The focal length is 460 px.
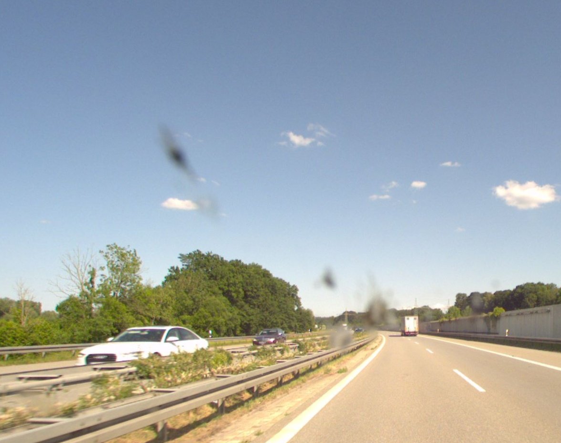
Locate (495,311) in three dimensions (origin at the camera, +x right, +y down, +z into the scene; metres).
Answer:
(22.66, 8.81, 44.96)

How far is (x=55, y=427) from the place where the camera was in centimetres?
393

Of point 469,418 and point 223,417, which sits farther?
point 223,417

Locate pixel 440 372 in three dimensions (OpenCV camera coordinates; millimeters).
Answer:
(5258, 4823, 14158)

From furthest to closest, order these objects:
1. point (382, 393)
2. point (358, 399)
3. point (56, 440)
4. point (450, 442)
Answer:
point (382, 393), point (358, 399), point (450, 442), point (56, 440)

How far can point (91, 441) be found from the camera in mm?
4291

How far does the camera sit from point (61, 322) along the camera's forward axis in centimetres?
6833

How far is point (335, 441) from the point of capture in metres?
5.85

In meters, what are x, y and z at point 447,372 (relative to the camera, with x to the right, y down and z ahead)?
(5.47, 4.80, 14.07)

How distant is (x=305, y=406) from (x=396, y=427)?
2.74 meters

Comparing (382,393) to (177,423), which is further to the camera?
(382,393)

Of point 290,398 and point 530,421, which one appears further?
point 290,398

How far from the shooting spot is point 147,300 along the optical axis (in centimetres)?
7178

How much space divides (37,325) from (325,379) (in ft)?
154

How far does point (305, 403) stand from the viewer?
9.26 meters

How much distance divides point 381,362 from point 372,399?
11245 mm

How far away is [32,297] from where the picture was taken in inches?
2101

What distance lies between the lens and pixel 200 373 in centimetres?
799

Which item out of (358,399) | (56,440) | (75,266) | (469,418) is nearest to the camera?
(56,440)

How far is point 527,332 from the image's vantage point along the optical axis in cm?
3544

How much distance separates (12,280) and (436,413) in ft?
175

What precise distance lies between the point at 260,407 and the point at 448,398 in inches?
153

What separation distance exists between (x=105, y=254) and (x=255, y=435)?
234 ft
